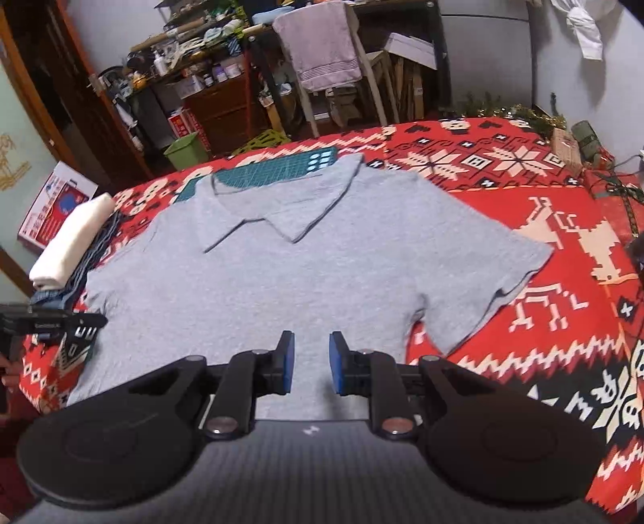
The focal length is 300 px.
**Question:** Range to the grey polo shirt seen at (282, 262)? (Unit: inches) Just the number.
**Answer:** 12.3

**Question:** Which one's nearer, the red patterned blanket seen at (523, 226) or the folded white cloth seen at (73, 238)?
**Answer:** red patterned blanket

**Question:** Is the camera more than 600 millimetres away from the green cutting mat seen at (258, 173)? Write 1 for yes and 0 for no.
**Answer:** 0

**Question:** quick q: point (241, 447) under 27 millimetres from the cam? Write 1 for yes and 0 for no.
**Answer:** 0

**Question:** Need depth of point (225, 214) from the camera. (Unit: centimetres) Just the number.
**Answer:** 40.0

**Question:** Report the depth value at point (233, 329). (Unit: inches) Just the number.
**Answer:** 10.7

